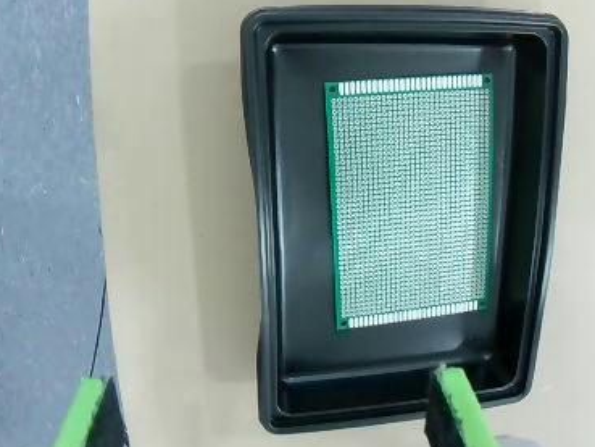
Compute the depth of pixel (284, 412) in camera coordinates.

26.5 centimetres.

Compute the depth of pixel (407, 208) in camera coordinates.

27.0 centimetres.

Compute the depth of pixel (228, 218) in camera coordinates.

26.1 centimetres.

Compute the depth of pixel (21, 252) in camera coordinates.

112.3 centimetres.

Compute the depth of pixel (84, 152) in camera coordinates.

108.0 centimetres.

